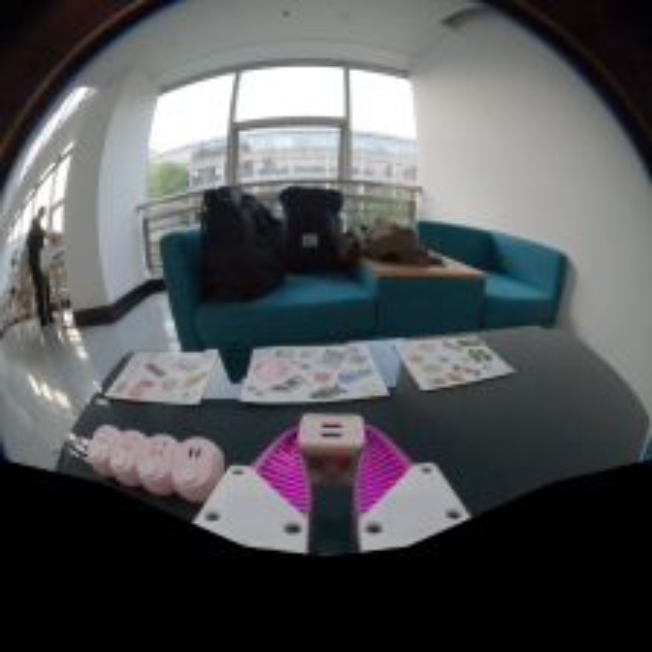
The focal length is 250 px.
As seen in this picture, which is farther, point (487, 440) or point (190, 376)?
point (190, 376)

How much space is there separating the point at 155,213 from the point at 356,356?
306.0 centimetres

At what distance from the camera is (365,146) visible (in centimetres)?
227.2

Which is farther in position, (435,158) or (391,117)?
(391,117)

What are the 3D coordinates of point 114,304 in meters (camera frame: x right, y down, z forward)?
(-2.085, -0.207, 1.833)

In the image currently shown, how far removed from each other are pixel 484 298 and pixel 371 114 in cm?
257.5

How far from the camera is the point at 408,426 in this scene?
11.71 inches

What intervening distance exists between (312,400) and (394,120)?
3142mm

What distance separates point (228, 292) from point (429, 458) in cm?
72.8

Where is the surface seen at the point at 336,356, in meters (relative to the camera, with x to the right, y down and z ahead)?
(0.017, 0.055, 0.445)

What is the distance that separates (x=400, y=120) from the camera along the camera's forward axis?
83.70 inches

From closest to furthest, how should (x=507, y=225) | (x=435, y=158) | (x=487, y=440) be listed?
(x=487, y=440)
(x=507, y=225)
(x=435, y=158)

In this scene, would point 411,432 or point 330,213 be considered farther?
point 330,213

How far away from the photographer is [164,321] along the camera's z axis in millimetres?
1789

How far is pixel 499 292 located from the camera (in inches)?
36.40

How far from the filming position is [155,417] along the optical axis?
0.936ft

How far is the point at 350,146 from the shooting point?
2265 millimetres

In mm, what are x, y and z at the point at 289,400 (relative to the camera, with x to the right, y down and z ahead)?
(-52, 105, 343)

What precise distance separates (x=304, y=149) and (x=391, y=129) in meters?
1.04

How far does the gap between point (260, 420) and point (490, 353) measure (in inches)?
17.73

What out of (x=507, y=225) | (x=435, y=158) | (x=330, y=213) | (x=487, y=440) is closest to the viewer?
(x=487, y=440)

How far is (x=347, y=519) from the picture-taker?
185mm

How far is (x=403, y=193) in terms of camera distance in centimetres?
247.1
